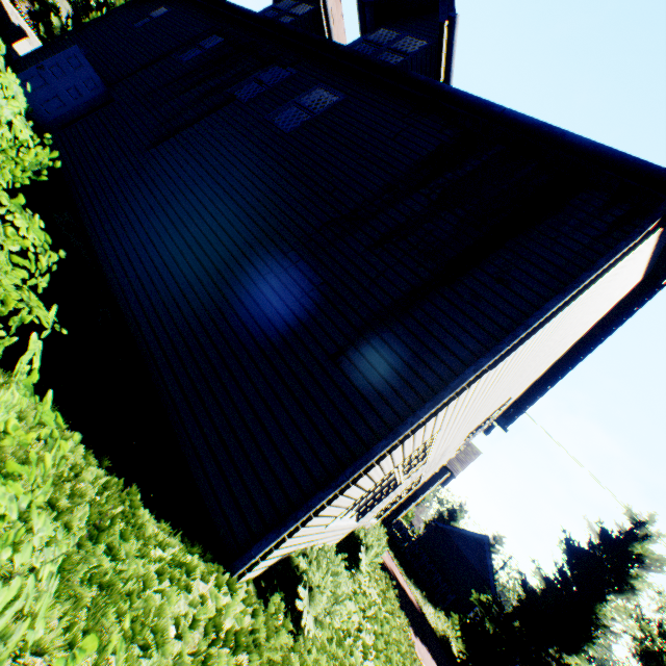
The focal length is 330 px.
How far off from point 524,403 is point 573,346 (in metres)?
2.71

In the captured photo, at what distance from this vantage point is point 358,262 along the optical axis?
496cm

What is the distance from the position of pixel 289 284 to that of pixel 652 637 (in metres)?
56.4

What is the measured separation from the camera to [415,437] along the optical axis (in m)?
3.90

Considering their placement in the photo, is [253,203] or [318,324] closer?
[318,324]

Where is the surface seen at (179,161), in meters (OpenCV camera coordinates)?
(-3.37, -3.76, 7.31)

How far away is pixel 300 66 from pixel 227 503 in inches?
385

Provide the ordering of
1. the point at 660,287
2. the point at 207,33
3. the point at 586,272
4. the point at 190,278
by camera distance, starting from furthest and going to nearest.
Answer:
the point at 207,33 > the point at 660,287 > the point at 190,278 > the point at 586,272

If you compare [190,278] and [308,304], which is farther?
[190,278]

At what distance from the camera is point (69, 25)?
31.2m

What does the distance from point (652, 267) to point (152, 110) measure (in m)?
13.7

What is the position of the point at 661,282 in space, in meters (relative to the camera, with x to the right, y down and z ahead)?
(8.33, -1.28, 8.45)

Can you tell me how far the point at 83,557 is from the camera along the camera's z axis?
1.94 m

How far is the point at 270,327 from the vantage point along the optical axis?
4.71 metres

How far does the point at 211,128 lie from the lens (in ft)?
25.4

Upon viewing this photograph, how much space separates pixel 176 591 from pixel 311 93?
901cm

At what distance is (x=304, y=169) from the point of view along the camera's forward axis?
631 cm

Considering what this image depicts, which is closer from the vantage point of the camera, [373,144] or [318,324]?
[318,324]

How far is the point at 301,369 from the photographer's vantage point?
14.1ft

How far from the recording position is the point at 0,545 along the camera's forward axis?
0.83 m

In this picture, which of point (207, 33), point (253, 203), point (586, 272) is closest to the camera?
point (586, 272)

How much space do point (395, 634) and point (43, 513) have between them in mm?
8863

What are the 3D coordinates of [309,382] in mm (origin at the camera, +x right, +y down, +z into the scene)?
(-294, 622, 4188)
